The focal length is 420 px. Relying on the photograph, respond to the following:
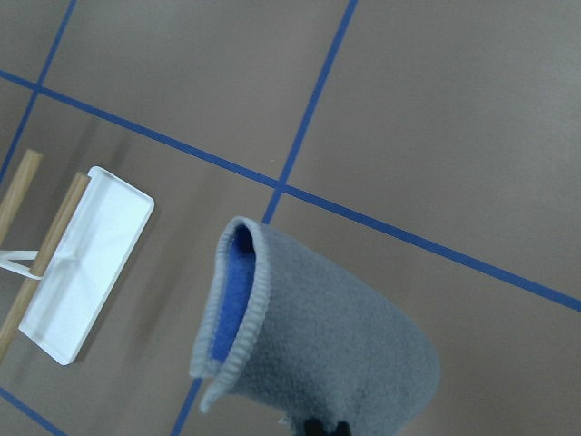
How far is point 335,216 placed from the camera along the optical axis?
469 mm

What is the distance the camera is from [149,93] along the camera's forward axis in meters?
0.553

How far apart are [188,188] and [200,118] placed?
9.0 cm

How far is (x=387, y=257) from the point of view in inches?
17.69

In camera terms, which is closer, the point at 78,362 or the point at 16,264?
the point at 16,264

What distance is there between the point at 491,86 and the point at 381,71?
0.117 m

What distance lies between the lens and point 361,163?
46.8 cm

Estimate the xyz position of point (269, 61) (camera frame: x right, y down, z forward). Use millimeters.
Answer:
(-27, -189, 511)

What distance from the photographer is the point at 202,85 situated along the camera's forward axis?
53.2 cm

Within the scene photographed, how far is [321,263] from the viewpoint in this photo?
0.188m

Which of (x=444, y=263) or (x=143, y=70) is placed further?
(x=143, y=70)

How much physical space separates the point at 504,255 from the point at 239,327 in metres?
0.343

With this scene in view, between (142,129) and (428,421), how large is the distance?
0.478 metres

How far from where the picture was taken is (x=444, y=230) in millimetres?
437

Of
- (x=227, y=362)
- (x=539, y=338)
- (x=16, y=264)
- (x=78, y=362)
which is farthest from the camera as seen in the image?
(x=78, y=362)

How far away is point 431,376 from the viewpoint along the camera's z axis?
0.210 meters

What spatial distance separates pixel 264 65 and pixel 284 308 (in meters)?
0.417

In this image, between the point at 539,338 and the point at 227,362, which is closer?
the point at 227,362

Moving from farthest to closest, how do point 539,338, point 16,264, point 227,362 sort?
point 16,264
point 539,338
point 227,362

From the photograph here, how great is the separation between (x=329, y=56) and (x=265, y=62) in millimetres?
78

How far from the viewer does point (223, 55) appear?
529mm

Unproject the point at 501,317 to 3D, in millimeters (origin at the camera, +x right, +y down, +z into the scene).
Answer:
(207, 100, 414)

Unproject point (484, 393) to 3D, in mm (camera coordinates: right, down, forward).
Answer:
(189, 174, 411)
